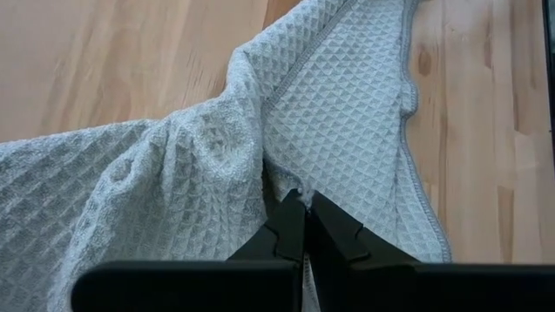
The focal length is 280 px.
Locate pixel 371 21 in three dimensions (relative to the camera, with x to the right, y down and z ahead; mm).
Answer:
(74, -106, 221)

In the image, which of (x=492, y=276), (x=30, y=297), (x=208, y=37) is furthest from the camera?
(x=208, y=37)

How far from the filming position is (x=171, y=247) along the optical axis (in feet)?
0.441

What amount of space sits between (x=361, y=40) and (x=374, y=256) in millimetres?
192

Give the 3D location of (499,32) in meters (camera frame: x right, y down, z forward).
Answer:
(0.266, -0.147, 0.333)

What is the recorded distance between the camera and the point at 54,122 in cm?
12.5

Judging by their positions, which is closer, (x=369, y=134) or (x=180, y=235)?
(x=180, y=235)

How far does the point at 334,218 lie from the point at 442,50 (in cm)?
26.9

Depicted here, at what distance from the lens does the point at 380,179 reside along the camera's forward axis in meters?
0.182

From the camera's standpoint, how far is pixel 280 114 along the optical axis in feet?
0.566

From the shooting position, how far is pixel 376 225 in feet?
0.568

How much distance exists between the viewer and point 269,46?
172mm

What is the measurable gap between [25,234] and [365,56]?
0.221m

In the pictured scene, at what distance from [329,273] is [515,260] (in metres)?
0.312

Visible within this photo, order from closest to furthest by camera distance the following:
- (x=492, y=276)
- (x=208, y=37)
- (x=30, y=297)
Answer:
(x=492, y=276), (x=30, y=297), (x=208, y=37)

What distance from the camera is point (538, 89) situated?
14.09 inches

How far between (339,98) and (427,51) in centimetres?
13.2

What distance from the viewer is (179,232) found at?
0.136 m

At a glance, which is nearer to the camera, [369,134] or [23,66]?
[23,66]

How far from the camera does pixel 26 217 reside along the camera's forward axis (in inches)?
4.52

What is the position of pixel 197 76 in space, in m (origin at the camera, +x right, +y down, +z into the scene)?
(-0.045, -0.045, 0.158)

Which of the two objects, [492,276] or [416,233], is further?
[416,233]

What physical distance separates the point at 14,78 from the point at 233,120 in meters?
0.095
